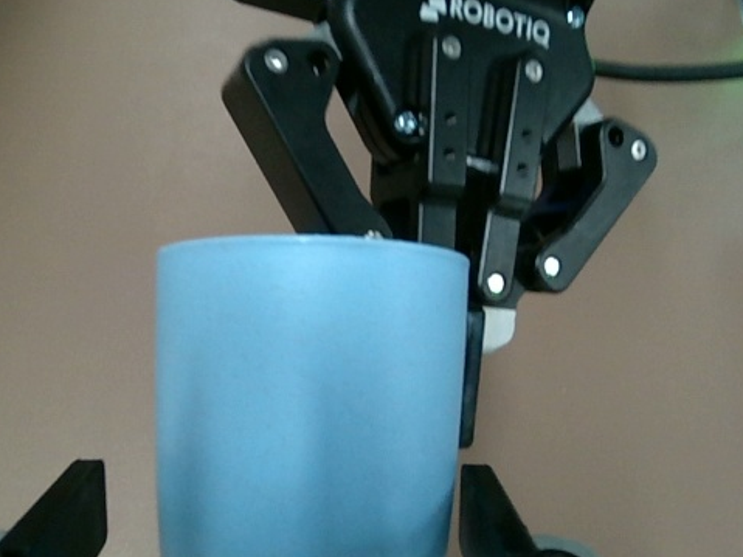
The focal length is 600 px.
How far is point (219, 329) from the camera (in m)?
0.11
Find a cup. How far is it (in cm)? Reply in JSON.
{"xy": [311, 419], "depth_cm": 11.0}
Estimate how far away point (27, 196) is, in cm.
49.7
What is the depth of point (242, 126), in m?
0.15
